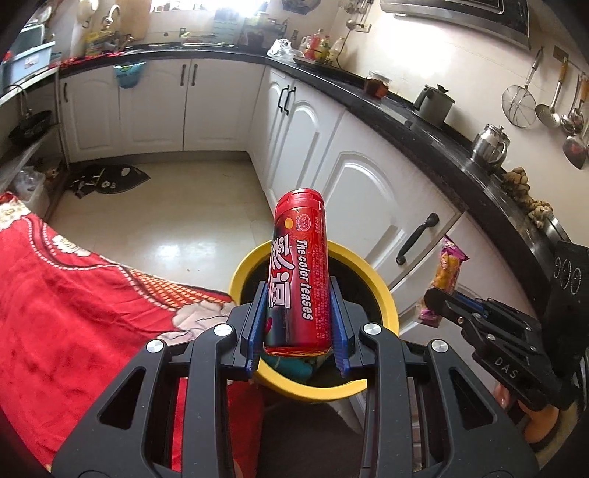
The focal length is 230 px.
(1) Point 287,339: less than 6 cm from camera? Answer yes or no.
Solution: no
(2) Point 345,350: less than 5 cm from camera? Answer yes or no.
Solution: no
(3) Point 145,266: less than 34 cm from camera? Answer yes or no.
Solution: no
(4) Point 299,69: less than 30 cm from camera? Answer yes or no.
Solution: no
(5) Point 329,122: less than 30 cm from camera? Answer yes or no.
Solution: no
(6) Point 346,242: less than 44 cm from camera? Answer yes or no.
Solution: no
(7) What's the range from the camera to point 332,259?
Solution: 41.0 cm
